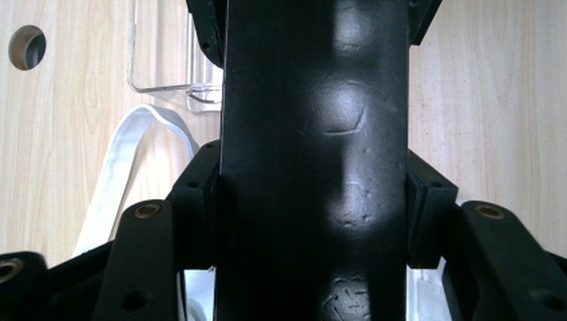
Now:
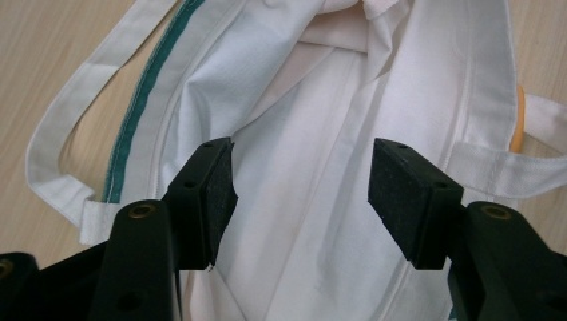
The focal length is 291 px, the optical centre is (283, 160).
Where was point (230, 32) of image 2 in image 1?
hidden
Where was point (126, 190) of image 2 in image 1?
out of view
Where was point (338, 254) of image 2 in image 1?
out of view
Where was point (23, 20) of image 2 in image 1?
out of view
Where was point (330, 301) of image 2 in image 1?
out of view
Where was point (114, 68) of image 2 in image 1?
hidden
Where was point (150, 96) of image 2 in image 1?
out of view
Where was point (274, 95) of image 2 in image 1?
hidden
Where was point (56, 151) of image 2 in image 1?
out of view
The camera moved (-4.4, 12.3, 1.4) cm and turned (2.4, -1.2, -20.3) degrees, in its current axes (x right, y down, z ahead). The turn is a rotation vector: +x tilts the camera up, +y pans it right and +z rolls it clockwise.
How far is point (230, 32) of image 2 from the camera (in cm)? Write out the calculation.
Same point in image 1: hidden, so can't triangulate
Estimated depth ≈ 18.8 cm
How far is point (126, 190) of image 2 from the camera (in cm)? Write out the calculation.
Same point in image 1: out of view, so can't triangulate
Estimated depth ≈ 17.0 cm
